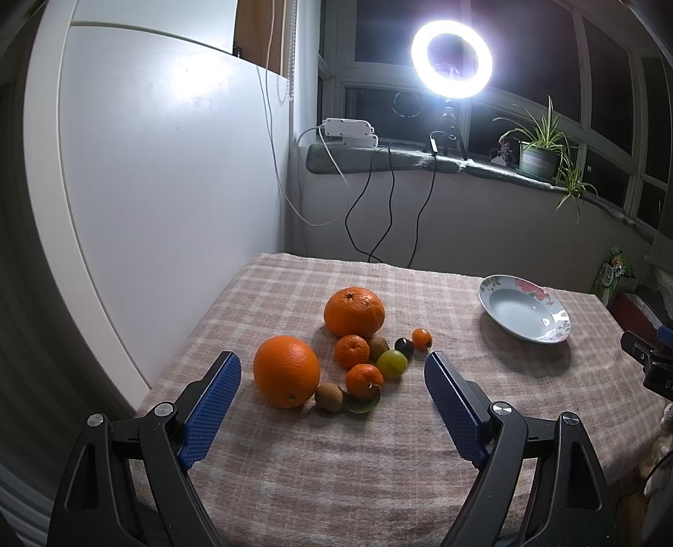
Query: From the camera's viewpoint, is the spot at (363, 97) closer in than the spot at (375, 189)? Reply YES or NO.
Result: NO
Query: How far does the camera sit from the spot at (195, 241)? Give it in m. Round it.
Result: 0.34 meters
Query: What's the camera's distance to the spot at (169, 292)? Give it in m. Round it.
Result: 0.29 meters
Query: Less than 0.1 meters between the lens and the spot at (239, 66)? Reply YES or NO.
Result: NO
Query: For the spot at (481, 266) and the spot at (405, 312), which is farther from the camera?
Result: The spot at (481, 266)
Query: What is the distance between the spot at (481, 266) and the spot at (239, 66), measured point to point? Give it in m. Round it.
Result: 0.80 meters
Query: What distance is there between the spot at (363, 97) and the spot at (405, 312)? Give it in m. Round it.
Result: 1.29 meters
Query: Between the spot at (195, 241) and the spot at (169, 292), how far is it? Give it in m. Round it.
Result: 0.08 meters
